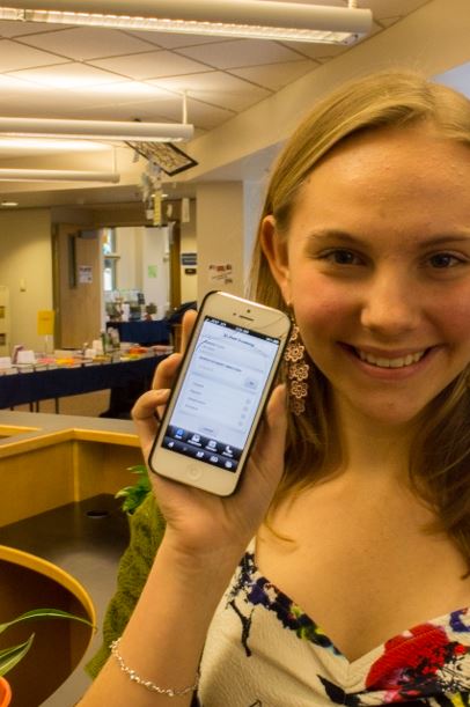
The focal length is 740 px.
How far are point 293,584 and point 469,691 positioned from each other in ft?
0.75

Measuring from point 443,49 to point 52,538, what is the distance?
3238 millimetres

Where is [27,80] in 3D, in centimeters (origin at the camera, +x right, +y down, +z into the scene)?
(-157, -207, 558)

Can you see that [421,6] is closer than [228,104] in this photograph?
Yes

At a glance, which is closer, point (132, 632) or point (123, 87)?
point (132, 632)

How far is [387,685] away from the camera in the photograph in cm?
81

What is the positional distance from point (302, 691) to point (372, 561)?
6.9 inches

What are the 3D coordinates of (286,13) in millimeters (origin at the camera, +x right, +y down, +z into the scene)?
(209, -1382, 2992)

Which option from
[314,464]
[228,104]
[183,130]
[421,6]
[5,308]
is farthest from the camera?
[5,308]

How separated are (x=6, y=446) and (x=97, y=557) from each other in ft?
1.98

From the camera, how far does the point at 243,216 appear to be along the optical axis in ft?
27.0

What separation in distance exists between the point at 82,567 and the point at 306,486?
1.20 meters

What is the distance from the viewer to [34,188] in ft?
31.0

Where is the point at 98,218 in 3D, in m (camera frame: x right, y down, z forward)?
(-2.31, -2.30, 12.51)

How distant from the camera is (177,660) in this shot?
0.79 meters

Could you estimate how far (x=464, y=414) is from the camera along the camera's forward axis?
95 cm

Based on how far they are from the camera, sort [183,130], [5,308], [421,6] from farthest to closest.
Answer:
[5,308], [183,130], [421,6]

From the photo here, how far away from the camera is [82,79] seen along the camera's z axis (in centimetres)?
553

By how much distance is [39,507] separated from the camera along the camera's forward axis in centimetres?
262

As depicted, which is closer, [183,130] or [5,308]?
[183,130]

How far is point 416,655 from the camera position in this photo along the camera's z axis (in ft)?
2.63

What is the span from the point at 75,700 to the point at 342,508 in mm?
629

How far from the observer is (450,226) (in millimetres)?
765
